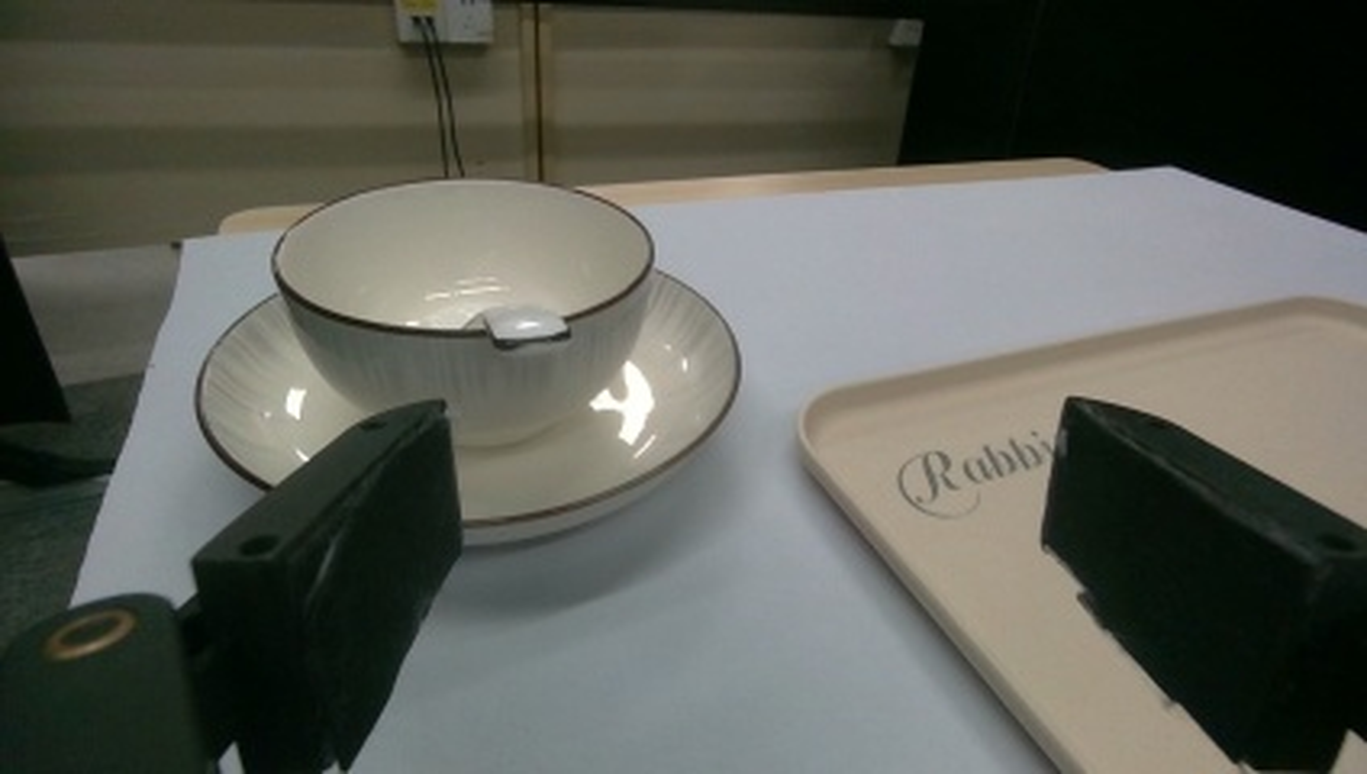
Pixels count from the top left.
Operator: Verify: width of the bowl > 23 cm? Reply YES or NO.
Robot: NO
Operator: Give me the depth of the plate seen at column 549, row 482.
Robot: 23.1 cm
